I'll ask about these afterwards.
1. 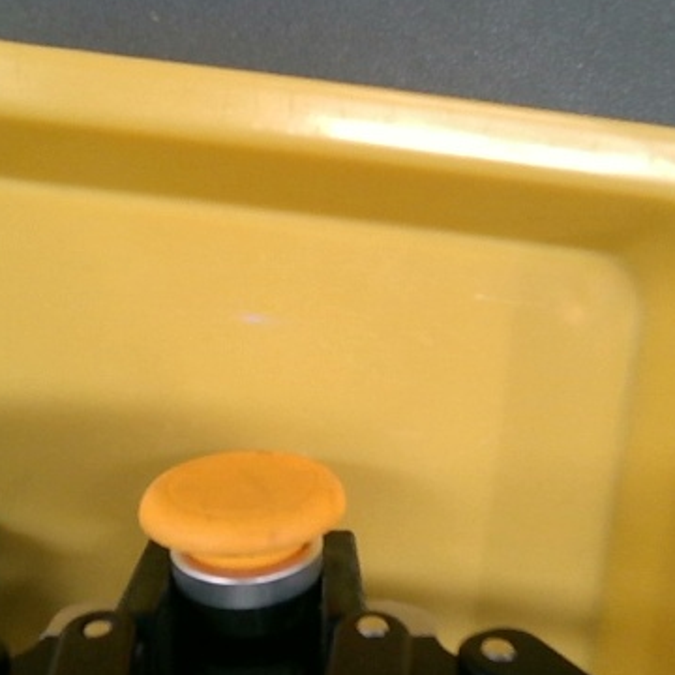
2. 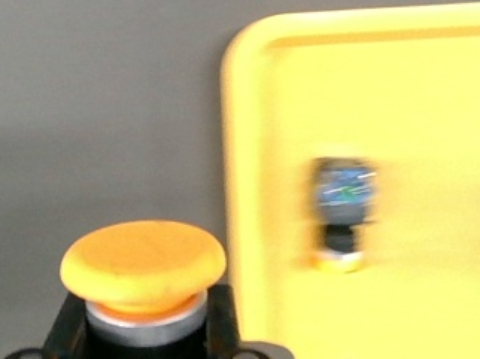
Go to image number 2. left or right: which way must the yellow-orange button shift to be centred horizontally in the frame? Right
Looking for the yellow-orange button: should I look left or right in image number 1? Left
